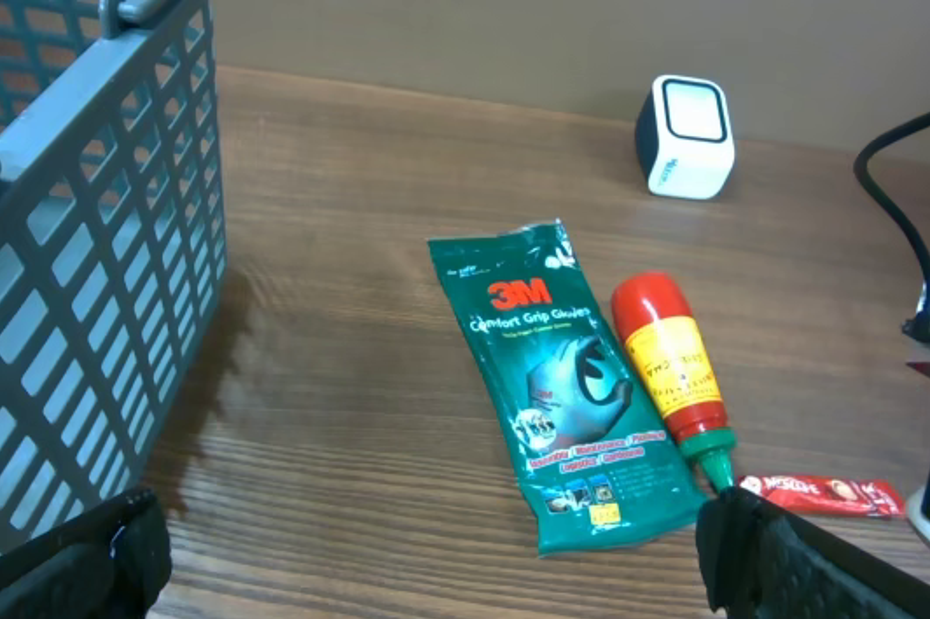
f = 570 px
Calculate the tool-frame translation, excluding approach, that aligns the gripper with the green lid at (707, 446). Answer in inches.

right: 7.5, down: 7.6

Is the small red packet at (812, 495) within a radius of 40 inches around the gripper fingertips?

yep

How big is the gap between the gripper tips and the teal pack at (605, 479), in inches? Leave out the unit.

13.0

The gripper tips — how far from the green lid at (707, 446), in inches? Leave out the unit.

14.7

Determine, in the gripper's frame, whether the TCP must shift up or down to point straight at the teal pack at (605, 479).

down

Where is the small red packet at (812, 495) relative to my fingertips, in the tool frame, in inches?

right: 10.8, down: 9.1, forward: 9.7

